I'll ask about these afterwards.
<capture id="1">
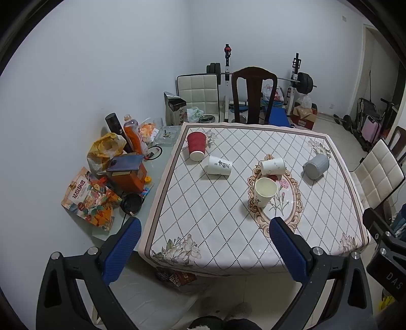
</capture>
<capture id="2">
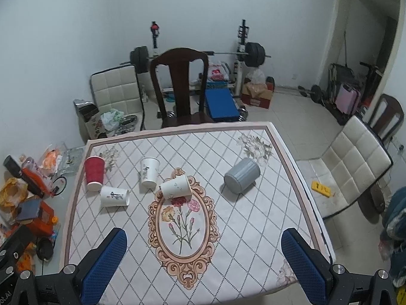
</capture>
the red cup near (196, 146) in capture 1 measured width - 7.6 centimeters
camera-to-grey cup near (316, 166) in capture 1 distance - 50.4 centimeters
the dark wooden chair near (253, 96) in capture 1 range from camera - 124.1 centimeters
